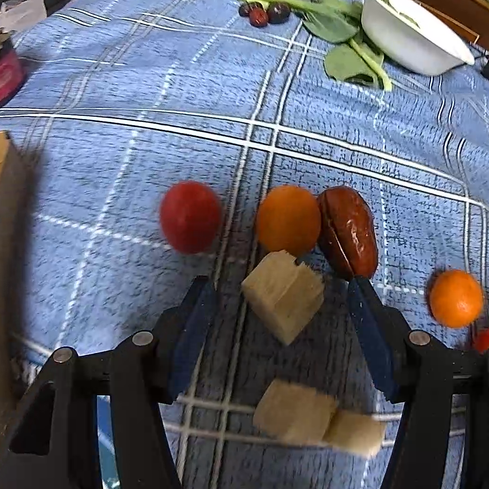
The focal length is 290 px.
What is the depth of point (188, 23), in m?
0.239
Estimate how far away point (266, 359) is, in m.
0.116
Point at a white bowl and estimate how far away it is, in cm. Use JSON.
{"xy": [427, 47], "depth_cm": 21.8}
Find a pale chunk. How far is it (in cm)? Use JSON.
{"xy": [283, 292], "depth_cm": 10.6}
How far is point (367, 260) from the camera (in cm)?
13.1
